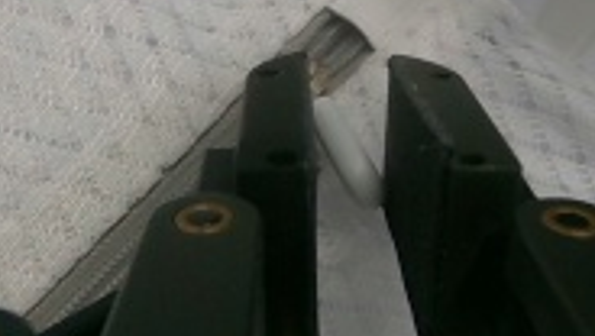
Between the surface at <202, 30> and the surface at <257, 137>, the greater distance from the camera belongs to the surface at <202, 30>.
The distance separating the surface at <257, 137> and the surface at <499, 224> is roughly 30 millimeters.
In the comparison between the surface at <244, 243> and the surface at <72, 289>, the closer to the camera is the surface at <244, 243>.
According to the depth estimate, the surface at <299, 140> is 84 millimeters from the camera.
